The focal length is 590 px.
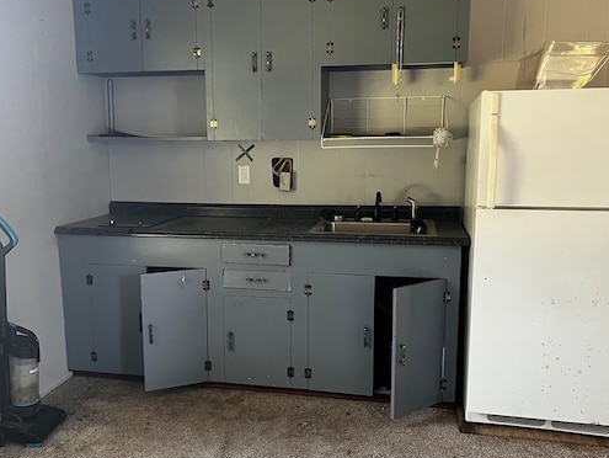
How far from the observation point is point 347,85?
341 cm

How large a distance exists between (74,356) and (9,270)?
728mm

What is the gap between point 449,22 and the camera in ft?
9.76

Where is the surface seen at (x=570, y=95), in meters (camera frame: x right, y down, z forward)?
(1.09, -0.55, 2.46)

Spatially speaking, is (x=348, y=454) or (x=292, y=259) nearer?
(x=348, y=454)

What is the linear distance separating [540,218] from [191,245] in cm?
171

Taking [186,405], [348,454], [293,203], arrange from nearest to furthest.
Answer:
[348,454], [186,405], [293,203]

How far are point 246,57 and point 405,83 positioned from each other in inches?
35.6

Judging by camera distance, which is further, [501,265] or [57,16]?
[57,16]

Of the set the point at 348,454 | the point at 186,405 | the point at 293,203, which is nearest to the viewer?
the point at 348,454

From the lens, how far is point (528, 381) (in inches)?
105

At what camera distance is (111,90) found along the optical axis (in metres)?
3.65

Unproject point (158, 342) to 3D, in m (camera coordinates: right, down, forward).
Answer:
(-0.77, 0.60, 3.04)

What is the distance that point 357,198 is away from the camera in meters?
3.50

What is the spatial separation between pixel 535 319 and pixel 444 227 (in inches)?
29.6

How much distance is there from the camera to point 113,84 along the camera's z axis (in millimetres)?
3643

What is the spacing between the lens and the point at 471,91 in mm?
3306

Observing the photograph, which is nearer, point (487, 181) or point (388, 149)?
point (487, 181)

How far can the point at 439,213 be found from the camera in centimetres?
341

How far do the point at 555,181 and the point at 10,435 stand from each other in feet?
8.61

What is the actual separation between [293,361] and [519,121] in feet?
5.27

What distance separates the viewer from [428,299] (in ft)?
9.27

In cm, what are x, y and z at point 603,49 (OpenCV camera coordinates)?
(144, -86, 288)
